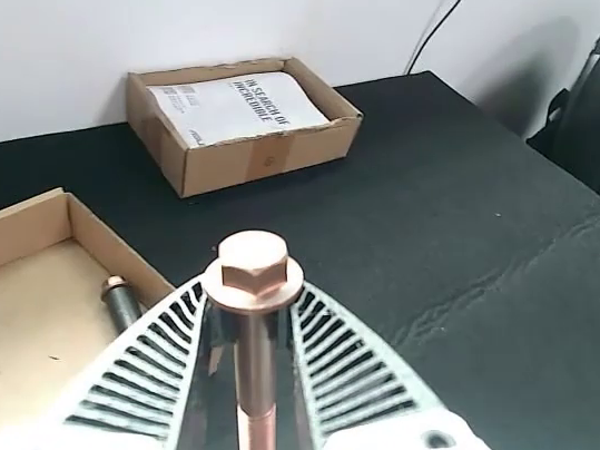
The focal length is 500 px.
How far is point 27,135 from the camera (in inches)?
16.15

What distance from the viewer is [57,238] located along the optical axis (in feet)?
1.075

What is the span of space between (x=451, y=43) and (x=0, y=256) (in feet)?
1.999

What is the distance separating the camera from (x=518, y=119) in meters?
1.017

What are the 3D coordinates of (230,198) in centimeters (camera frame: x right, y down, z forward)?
(-5.9, -2.2, 43.1)

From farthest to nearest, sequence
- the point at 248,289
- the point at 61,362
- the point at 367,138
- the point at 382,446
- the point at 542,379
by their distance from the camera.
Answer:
the point at 367,138 → the point at 542,379 → the point at 61,362 → the point at 248,289 → the point at 382,446

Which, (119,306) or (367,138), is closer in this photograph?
(119,306)

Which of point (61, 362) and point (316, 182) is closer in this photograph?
point (61, 362)

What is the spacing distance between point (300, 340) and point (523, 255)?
465 mm

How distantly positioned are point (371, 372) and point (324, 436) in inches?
0.67

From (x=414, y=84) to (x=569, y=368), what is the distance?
47.1 centimetres

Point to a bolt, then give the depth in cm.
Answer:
[251,388], 13.1 cm

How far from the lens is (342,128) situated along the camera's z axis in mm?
471

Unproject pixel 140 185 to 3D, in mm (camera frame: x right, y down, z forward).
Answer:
(-128, -32, 406)

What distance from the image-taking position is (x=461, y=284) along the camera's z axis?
0.447 meters

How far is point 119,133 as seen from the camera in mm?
444

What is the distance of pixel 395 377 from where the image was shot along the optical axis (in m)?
0.093

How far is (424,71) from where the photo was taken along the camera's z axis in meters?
0.712
